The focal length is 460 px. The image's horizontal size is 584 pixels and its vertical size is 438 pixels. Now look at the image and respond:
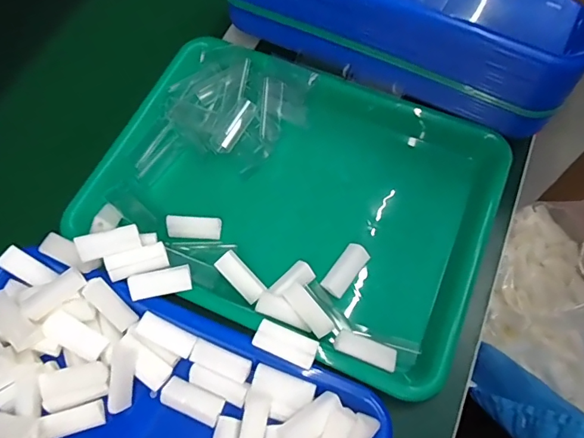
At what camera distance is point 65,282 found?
0.367 metres

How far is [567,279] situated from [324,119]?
1.975ft

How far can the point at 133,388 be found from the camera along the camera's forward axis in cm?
35.0

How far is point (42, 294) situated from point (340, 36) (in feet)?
1.087

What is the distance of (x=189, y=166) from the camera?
432mm

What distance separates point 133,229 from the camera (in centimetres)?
35.6

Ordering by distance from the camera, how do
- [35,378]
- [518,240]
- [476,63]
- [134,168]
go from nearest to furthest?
[35,378], [476,63], [134,168], [518,240]

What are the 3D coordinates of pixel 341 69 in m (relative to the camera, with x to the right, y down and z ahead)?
(0.049, -0.147, 0.455)

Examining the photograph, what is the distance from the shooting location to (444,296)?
1.219 ft

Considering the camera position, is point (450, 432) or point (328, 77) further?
point (328, 77)

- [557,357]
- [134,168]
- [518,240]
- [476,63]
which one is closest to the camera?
[476,63]

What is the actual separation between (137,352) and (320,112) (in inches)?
10.50

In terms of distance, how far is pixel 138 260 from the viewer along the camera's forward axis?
36.1 cm

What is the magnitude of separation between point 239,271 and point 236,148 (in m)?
0.122

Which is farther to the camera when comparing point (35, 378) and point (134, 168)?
point (134, 168)

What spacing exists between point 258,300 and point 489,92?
26.0 cm

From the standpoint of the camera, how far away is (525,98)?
1.247ft

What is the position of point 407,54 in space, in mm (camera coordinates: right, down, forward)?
(99, -142, 397)

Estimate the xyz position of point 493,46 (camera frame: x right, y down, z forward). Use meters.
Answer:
(0.157, -0.134, 0.360)

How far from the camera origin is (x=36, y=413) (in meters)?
0.335

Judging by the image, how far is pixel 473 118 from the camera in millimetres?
421

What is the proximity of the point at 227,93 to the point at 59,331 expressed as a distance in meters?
0.253

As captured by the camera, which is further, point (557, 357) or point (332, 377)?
point (557, 357)
